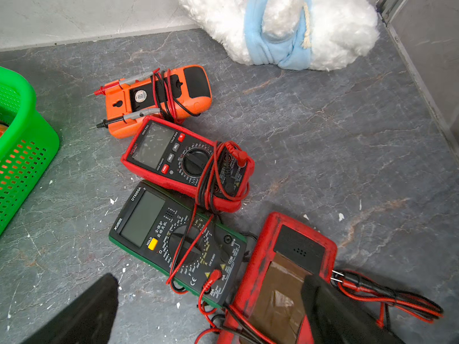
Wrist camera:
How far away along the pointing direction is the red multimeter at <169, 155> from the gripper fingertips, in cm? 17.3 centimeters
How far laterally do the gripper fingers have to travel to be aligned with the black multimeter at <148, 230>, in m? Left by 0.085 meters
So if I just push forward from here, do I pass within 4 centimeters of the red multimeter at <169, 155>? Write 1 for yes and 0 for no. 0
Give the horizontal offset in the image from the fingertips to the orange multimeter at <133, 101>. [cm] Left by 13.0 centimeters
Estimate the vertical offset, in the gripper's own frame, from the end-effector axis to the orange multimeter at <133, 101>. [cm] Up by 4.6 centimeters
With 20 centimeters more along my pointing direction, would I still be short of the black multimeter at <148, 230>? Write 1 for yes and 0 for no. 0
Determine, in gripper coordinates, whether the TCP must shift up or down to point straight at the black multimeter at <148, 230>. Down
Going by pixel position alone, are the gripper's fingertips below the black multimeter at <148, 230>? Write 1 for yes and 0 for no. 1
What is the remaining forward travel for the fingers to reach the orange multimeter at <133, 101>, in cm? 25.6 centimeters
